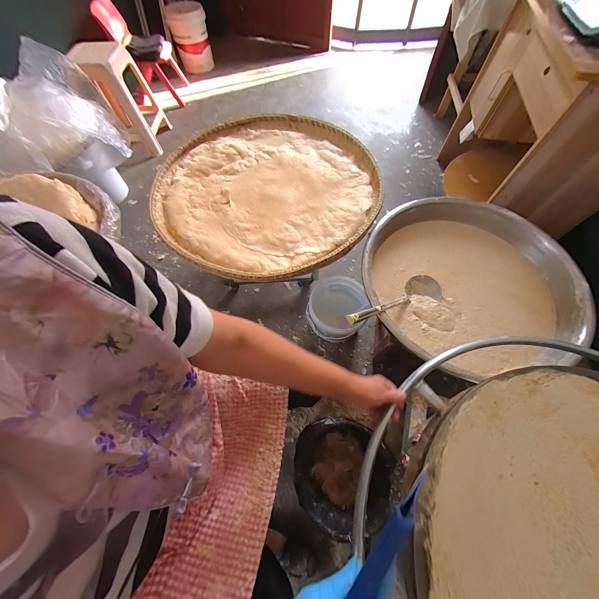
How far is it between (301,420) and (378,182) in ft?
2.94

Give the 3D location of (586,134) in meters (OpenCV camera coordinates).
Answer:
(0.777, -0.446, 0.682)

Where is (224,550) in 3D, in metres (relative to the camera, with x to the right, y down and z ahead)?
(-0.128, 0.431, 0.432)

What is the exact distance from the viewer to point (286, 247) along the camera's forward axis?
803 mm

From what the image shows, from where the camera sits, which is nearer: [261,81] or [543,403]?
[543,403]

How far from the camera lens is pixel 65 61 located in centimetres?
124.8

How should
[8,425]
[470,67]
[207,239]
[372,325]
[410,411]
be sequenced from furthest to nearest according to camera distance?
[470,67] > [372,325] > [207,239] > [410,411] > [8,425]

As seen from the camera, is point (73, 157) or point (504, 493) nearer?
point (504, 493)

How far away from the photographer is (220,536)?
44.5 centimetres

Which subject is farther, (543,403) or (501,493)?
(543,403)

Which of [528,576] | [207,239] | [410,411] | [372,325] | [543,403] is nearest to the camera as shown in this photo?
[528,576]

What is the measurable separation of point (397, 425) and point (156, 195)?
3.670ft

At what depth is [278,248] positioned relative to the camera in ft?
2.65

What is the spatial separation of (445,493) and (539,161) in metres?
0.96

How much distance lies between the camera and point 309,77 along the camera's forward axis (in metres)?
2.13

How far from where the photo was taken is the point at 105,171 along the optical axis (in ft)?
4.17

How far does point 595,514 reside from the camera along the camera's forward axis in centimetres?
35.6

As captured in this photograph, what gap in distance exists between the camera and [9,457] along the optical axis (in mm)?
141

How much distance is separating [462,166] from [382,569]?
5.037 ft

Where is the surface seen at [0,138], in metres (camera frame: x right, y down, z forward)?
(-1.215, -0.653, 1.023)

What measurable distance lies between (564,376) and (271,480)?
56.4 centimetres

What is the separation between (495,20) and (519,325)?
1.18 metres

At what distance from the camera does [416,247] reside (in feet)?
2.77
